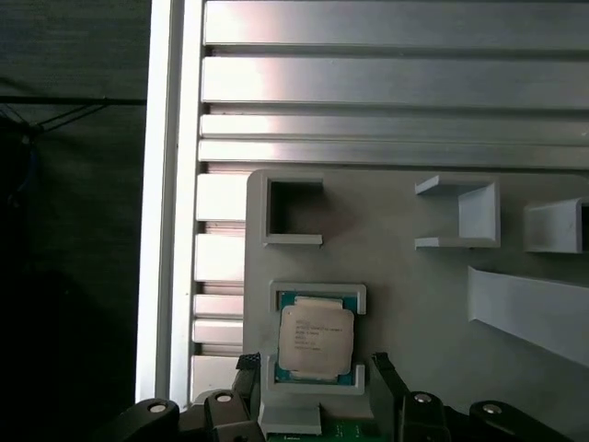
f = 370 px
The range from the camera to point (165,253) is 0.244 meters.
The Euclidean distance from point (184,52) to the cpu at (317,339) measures 0.208 meters.
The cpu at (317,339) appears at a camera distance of 0.214 meters.
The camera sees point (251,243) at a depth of 0.235 meters.
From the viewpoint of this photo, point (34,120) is 1.055 meters away.
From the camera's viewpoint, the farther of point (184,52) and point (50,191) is point (50,191).
